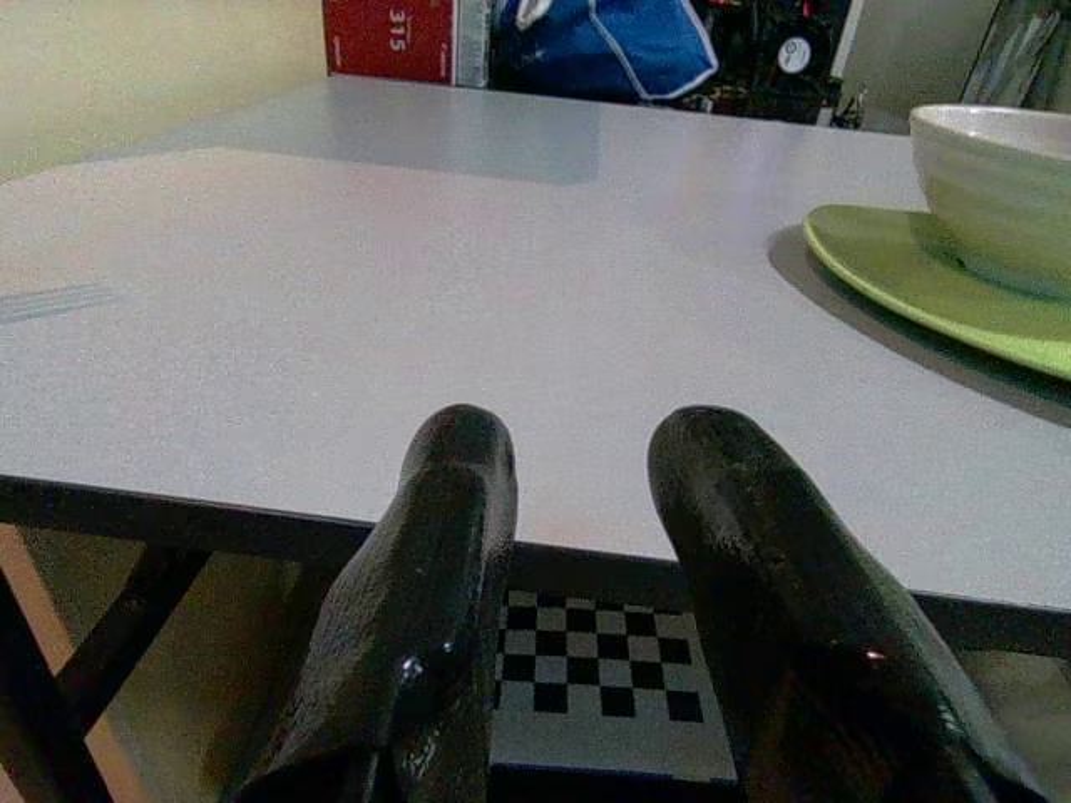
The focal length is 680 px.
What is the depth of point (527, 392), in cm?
21.6
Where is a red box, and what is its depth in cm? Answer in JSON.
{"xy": [377, 37], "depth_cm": 75.4}
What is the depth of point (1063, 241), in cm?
27.2
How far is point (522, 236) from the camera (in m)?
0.34
